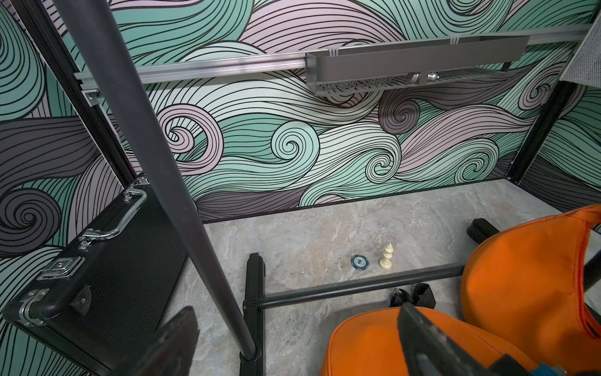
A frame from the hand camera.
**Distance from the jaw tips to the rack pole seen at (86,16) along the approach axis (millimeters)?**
65 mm ahead.

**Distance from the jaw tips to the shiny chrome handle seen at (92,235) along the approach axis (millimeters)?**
178 mm ahead.

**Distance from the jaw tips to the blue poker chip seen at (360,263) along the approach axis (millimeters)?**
310 mm ahead.

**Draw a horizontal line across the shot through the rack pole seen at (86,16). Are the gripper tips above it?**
No.

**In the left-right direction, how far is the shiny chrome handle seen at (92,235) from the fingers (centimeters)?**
Roughly 28.9 cm to the left.

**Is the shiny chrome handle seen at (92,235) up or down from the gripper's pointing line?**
You'd move down.

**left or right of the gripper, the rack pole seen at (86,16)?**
Left, no doubt.

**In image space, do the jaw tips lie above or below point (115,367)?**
The jaw tips appear above point (115,367) in the photo.

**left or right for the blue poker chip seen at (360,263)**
Right.

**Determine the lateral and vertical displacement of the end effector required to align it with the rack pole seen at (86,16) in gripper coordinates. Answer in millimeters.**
To line the gripper up with the rack pole seen at (86,16) in its own frame, it should move 102 mm to the left and 113 mm up.

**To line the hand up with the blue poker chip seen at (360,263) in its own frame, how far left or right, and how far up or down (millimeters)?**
Shift 150 mm to the right and 277 mm down.

